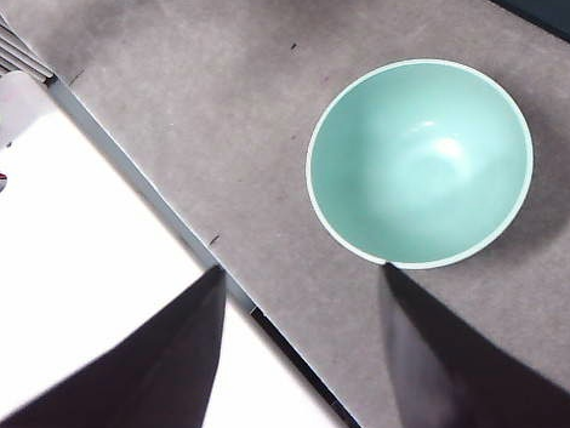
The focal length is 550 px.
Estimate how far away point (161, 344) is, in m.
0.087
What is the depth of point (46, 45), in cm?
52.5
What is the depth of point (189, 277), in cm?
37.7
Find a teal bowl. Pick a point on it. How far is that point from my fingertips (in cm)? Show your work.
Where the fingertips would meet: pixel (303, 282), depth ≈ 12.3 cm
Teal bowl: pixel (420, 155), depth ≈ 34.9 cm
Forward = object depth − fingertip depth = 34.9 − 12.3 = 22.6 cm
Right of the fingertips ≈ 7.6 cm
Down from the fingertips ≈ -2.7 cm
Total distance = √(forward² + right² + down²) = √(22.6² + 7.6² + (-2.7)²) = 24.0 cm
